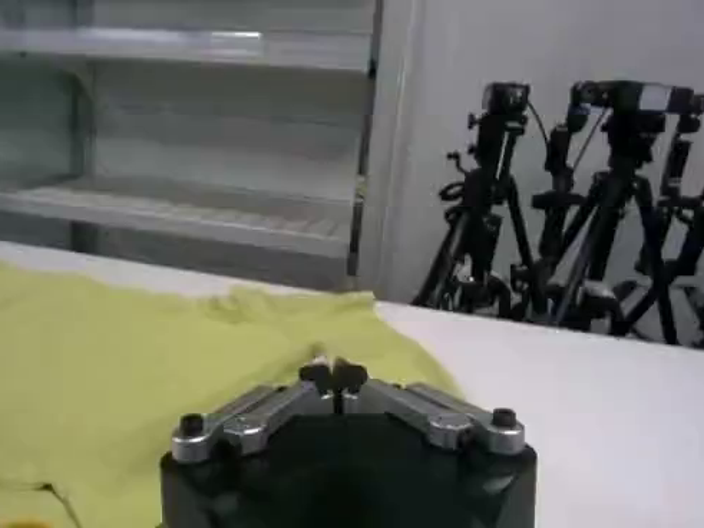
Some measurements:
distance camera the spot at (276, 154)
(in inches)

About 52.4 in from the camera.

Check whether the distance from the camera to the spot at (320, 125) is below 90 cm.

no

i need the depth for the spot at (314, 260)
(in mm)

Around 1366 mm.

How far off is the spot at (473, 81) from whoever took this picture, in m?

It's roughly 1.360 m from the lens.

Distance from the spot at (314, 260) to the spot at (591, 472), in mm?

Just about 1108 mm.

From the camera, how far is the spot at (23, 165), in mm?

Looks like 1199 mm.

